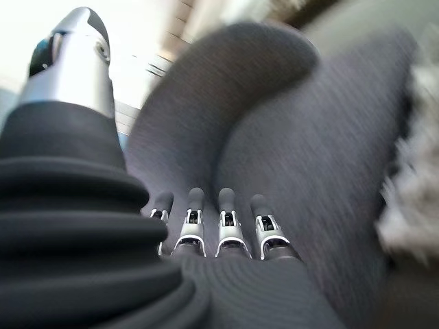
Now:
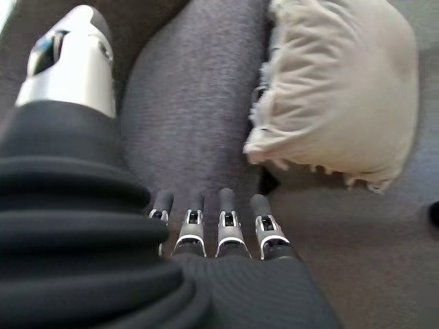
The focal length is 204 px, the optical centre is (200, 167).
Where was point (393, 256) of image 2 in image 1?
out of view
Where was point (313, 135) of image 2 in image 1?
out of view
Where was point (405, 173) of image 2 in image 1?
out of view
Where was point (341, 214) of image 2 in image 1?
out of view
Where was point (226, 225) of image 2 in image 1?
moved
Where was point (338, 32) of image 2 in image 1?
out of view
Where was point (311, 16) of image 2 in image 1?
out of view
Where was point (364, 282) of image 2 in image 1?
out of view
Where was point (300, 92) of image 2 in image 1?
out of view
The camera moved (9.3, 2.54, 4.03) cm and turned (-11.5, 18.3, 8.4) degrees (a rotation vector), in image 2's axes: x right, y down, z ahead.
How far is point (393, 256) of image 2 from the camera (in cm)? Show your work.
Match in image 1: out of view, so can't triangulate
Depth ~ 49.0 cm
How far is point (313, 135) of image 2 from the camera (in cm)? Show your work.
Match in image 1: out of view, so can't triangulate
Depth ~ 32.7 cm
